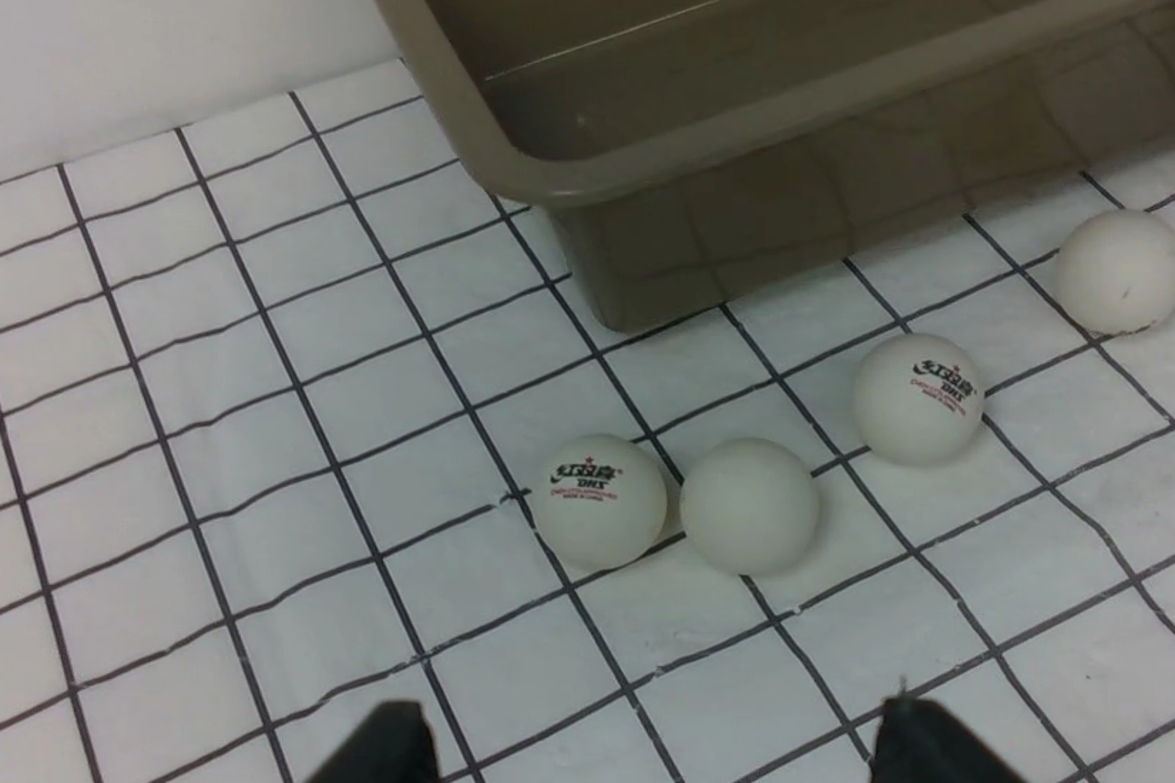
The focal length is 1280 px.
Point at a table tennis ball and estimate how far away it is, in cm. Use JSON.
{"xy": [919, 387], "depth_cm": 37.0}
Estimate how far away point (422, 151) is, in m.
0.50
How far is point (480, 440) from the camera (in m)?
0.42
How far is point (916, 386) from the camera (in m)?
0.37
